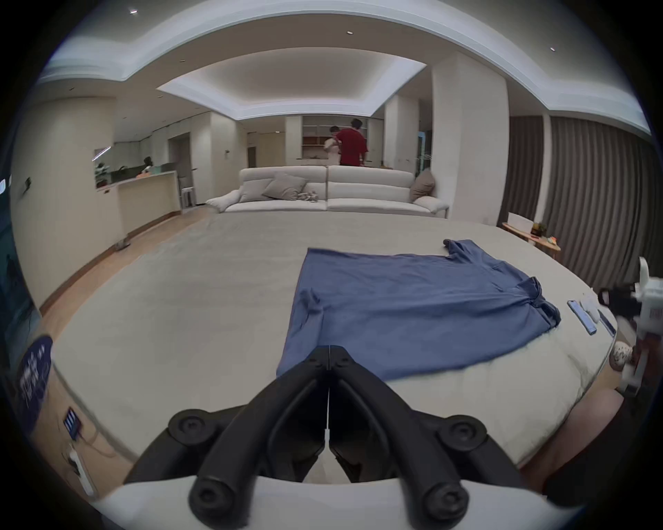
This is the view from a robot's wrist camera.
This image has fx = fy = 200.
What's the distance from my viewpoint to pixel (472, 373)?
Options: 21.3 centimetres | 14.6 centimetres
21.3 centimetres

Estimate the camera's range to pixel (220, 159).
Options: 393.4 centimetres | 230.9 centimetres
393.4 centimetres

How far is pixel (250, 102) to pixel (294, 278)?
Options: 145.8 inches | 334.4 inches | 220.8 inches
220.8 inches

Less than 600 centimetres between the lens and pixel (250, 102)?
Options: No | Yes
Yes

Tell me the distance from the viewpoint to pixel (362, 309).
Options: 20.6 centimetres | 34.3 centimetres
34.3 centimetres

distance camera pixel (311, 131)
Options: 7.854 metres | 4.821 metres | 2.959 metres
4.821 metres

